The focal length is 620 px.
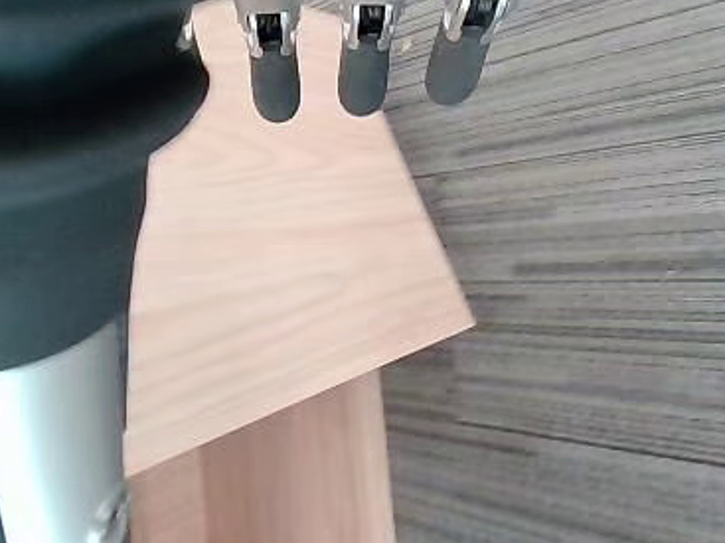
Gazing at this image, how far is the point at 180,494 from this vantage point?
2.447 feet

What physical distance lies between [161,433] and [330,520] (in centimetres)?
41.7

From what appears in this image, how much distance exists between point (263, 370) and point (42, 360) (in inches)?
14.12

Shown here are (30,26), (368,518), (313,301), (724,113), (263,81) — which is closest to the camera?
(30,26)

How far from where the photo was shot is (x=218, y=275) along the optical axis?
0.396 meters

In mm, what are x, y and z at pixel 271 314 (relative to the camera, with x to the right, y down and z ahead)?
(-63, 30, 428)

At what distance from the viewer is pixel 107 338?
0.219 ft

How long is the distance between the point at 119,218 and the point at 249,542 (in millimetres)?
799

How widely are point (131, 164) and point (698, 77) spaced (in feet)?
2.008

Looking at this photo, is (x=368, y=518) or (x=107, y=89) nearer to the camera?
(x=107, y=89)

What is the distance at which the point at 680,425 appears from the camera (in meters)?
0.600

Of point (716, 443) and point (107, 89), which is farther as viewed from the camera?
point (716, 443)

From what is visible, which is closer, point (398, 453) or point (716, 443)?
point (716, 443)

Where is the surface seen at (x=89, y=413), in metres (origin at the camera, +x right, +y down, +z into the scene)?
(-0.031, 0.016, 0.067)

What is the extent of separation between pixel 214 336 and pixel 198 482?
0.461 m

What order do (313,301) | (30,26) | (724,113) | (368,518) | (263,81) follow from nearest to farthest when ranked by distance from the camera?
(30,26) < (263,81) < (313,301) < (724,113) < (368,518)

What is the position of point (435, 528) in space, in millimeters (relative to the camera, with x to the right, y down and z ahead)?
(79, 292, 738)

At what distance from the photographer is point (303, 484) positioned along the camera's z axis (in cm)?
72.0

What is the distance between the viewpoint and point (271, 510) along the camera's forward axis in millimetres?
746

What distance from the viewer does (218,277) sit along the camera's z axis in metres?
0.395

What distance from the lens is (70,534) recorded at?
0.228ft

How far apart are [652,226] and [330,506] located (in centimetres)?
42.6

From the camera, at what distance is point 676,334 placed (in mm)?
596
